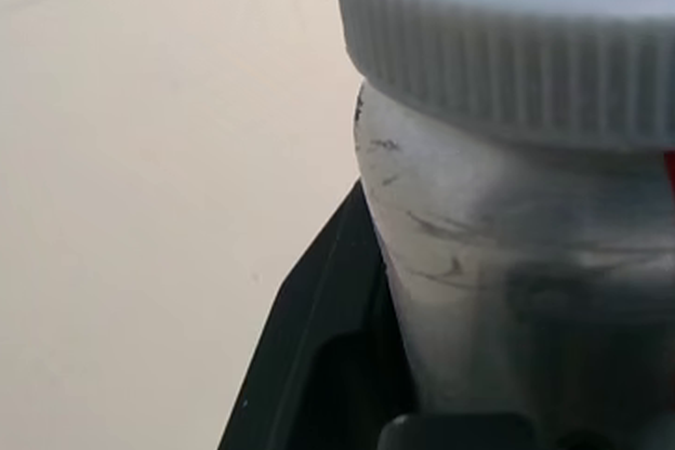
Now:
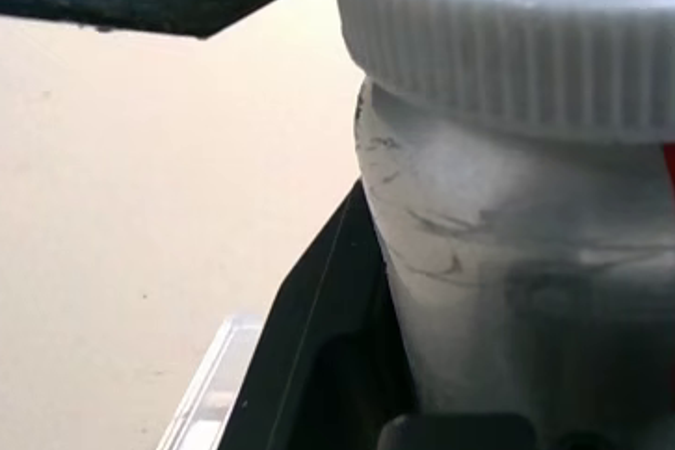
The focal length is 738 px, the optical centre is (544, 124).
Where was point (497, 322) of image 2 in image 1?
on the gripper
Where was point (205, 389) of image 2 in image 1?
hidden
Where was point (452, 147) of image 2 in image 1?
moved
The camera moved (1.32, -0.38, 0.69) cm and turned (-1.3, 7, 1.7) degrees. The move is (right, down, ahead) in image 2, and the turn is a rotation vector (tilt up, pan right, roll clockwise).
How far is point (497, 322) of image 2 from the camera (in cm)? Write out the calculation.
In image 1: it moves with the camera, so can't triangulate
Depth ~ 7.2 cm
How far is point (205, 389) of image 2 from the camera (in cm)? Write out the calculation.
In image 1: hidden, so can't triangulate
Depth ~ 23.4 cm
